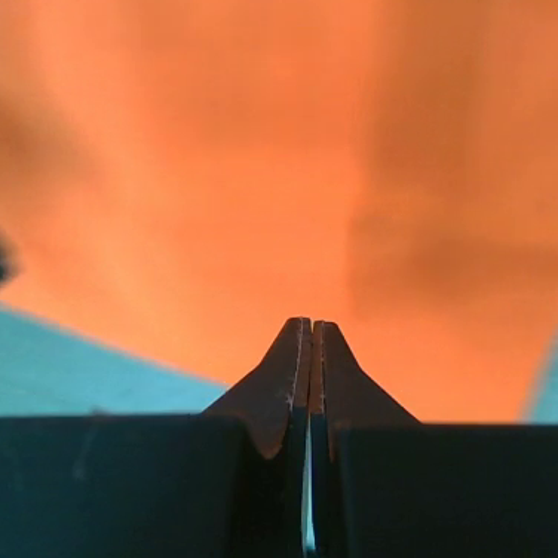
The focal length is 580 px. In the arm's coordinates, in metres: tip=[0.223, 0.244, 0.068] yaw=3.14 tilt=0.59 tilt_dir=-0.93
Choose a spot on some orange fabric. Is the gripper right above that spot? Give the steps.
Orange fabric: at (226, 122)
Where the gripper would land: (374, 257)
Offset right in the image: about -0.053 m
Offset up in the image: about 0.041 m
Image right, in the arm's axes = (cos(yaw), sin(yaw)) = (cos(3.14), sin(3.14)) = (-1.000, 0.002)
Image up, in the arm's axes = (-sin(yaw), cos(yaw)) = (-0.002, -1.000)
Move = offset right * image right + offset up * image up = -0.053 * (-1.000, 0.002) + 0.041 * (-0.002, -1.000) = (0.053, -0.041) m
New position = tip + move = (0.223, 0.244) + (0.053, -0.041) = (0.276, 0.203) m
Distance to move = sqrt(0.053^2 + (-0.041)^2) = 0.067 m
Lined up (within 0.02 m)? 0.067 >= 0.02, so no
